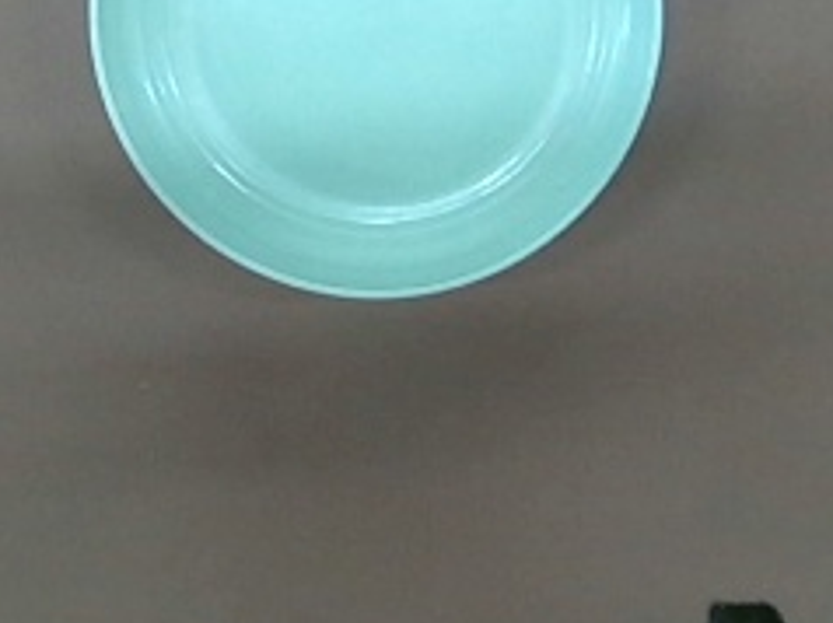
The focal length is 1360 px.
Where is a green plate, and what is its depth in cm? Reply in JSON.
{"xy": [379, 8], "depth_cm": 48.8}
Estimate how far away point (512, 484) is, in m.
0.519
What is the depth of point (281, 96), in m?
0.492
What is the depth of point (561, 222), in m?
0.482
